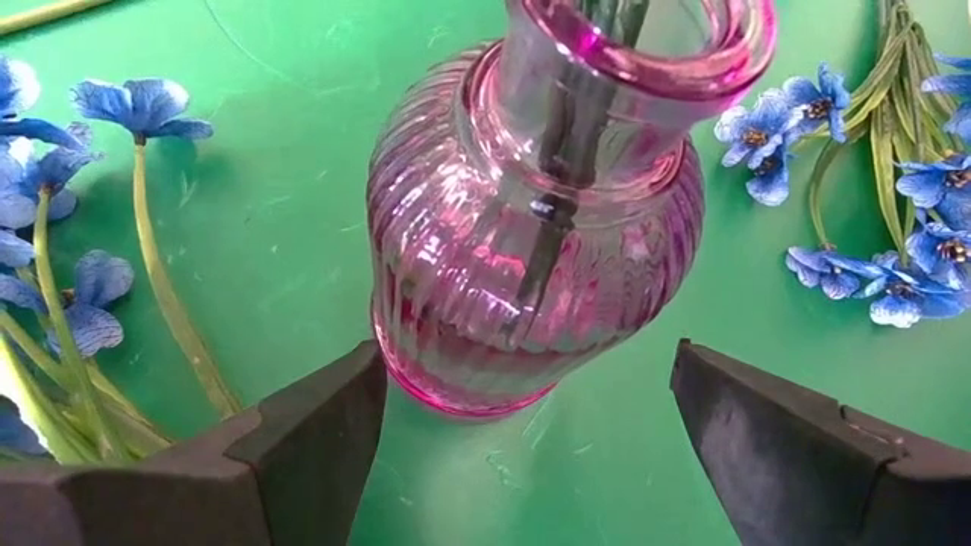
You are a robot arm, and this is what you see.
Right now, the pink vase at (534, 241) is 4.2 centimetres from the gripper tips.
